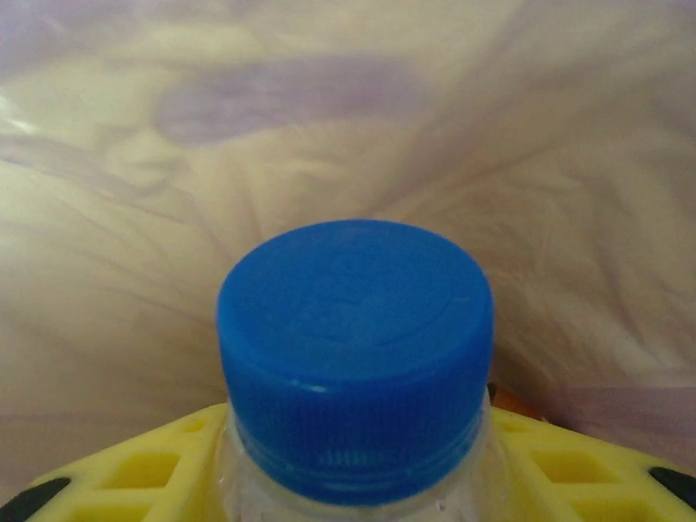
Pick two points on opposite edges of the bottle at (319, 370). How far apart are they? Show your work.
Physical size ≈ 4.1 cm
Edge pixels: (224, 370), (488, 370)
Size in the image = 488 - 224 = 264 px
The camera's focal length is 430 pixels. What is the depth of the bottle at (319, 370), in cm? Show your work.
Depth = focal length · physical size / size in the image = 430 · 4.1 / 264 = 6.7 cm
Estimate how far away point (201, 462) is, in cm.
6.7
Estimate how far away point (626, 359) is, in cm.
14.3
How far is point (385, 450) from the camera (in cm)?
6.0
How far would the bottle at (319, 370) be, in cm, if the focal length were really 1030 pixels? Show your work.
Depth = focal length · physical size / size in the image = 1030 · 4.1 / 264 = 16.0 cm
